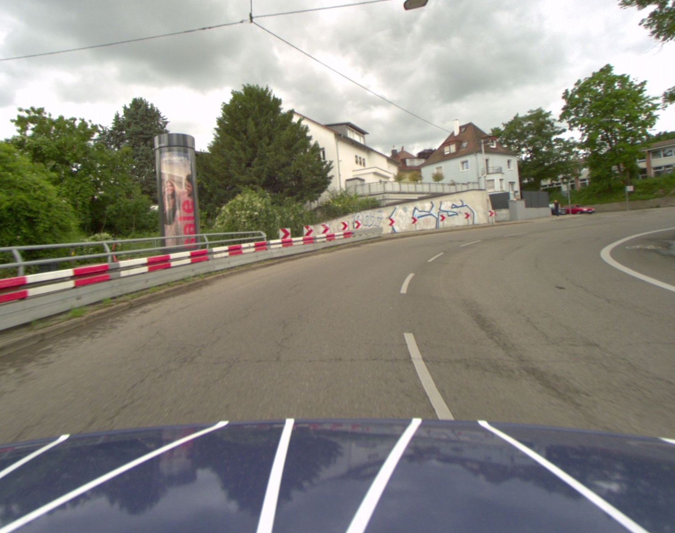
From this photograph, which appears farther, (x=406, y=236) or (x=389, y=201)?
(x=389, y=201)

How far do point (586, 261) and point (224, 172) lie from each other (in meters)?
22.0

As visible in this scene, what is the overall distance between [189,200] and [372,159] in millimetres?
31781

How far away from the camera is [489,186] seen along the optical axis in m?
39.2

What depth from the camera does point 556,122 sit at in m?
65.4

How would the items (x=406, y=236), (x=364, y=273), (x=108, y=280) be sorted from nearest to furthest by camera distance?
(x=108, y=280)
(x=364, y=273)
(x=406, y=236)

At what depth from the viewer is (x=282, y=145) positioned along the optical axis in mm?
25688

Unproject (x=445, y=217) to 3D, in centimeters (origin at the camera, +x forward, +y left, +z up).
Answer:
(3019, -814, 389)

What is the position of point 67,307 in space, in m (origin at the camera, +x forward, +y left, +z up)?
(5.86, 4.57, -0.71)

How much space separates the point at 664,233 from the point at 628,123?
135ft

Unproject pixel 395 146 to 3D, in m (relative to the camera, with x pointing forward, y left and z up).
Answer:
(65.50, -9.61, 20.95)

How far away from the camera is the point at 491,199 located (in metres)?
44.4

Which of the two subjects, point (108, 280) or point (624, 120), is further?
point (624, 120)

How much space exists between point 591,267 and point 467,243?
8.86 m

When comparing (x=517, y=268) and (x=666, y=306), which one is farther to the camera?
(x=517, y=268)

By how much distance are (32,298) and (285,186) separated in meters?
20.6

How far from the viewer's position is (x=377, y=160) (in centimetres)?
4143

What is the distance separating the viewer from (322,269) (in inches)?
544

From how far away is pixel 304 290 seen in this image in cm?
988

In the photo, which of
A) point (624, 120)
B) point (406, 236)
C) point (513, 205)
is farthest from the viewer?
point (624, 120)

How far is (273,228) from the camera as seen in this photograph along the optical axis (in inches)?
914

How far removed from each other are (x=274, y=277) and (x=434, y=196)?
90.5 feet

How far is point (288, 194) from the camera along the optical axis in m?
24.9
